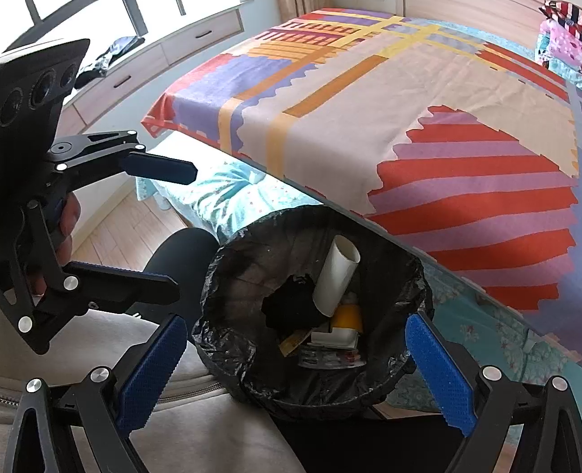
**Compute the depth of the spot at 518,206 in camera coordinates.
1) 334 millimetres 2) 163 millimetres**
2

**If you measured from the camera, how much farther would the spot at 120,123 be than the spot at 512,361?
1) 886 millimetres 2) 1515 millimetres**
1

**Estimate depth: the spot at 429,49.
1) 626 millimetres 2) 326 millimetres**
2

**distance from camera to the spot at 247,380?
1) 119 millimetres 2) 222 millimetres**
2

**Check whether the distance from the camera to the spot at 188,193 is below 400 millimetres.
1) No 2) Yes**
1

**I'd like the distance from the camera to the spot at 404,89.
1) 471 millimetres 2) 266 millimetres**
2

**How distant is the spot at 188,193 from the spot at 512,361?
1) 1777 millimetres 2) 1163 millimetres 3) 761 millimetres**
3

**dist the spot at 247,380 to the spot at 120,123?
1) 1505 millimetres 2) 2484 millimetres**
1

